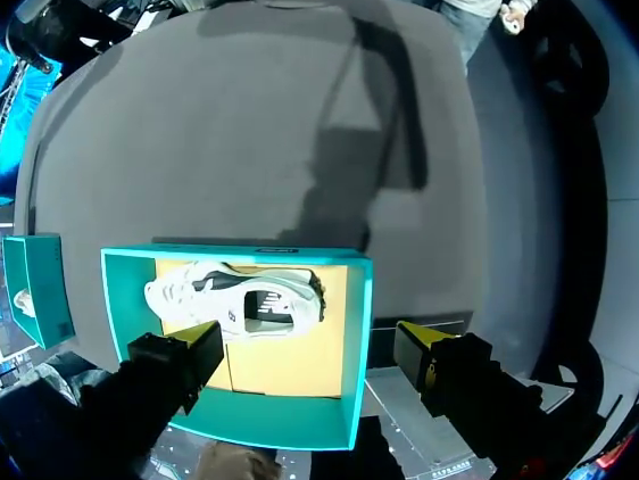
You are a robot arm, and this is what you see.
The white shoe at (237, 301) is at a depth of 0.278 m.
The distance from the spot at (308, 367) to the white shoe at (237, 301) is 0.206 m.
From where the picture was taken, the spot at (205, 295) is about 0.292 m away.
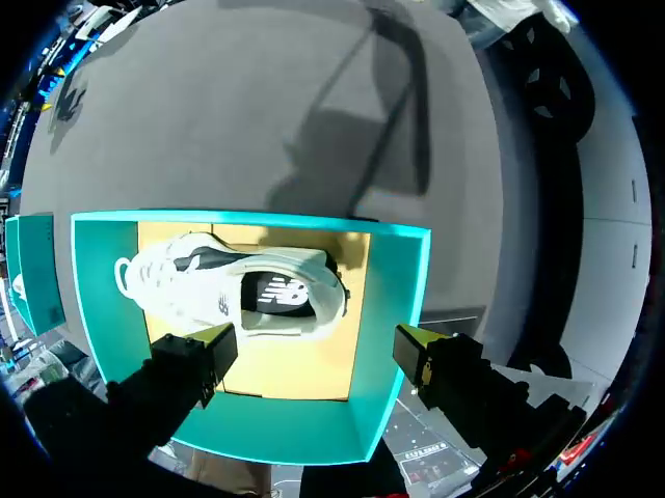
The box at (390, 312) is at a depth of 0.205 m.
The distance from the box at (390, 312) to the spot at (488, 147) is 0.368 m.
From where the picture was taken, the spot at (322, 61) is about 0.255 m away.
